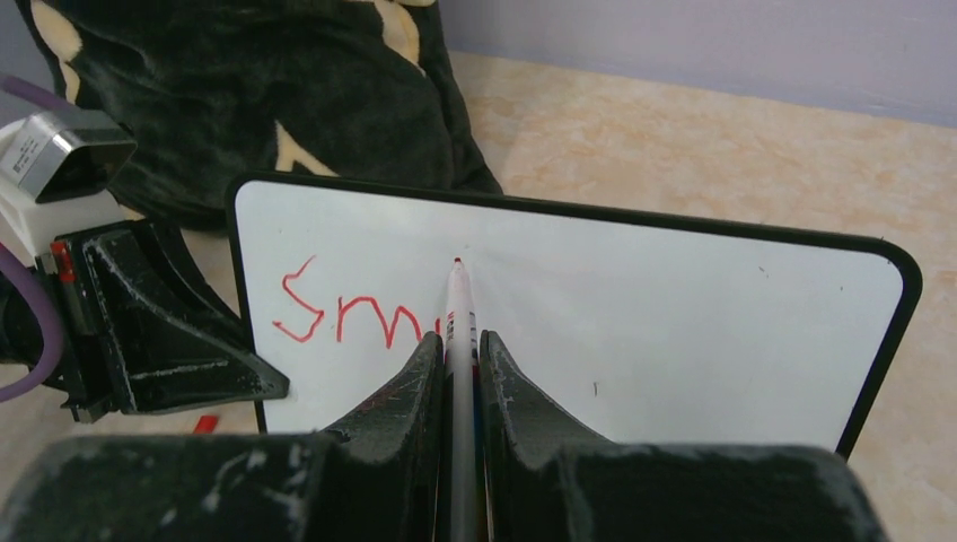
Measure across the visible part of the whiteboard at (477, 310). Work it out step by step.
Actual span: about 30.2 cm
Endpoints: (240, 301), (903, 327)
Span in pixels = sqrt((903 - 240)^2 + (327 - 301)^2) = 664 px
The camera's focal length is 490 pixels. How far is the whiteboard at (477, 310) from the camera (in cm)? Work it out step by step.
Depth = focal length * actual span / span in pixels = 490 * 30.2 / 664 = 22.3 cm
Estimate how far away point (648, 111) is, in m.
0.50
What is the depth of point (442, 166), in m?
0.41
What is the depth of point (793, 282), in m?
0.19
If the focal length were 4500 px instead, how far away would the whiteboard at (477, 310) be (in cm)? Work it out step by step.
Depth = focal length * actual span / span in pixels = 4500 * 30.2 / 664 = 204.7 cm
